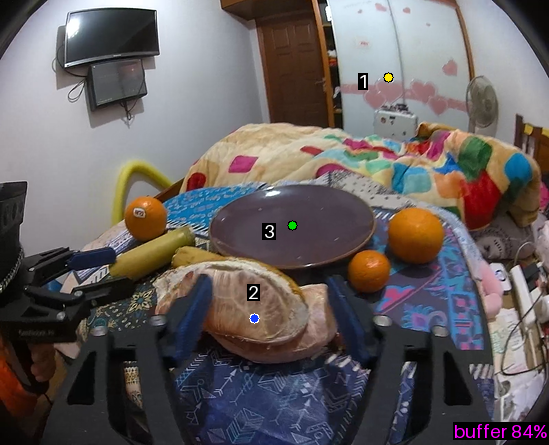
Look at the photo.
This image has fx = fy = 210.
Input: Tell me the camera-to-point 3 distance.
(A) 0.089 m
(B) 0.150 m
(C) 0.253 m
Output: C
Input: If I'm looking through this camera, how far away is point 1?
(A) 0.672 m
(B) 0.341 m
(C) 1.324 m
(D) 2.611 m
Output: C
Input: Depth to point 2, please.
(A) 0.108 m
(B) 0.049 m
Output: A
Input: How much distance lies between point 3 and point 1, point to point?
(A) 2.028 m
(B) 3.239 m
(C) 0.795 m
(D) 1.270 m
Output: A
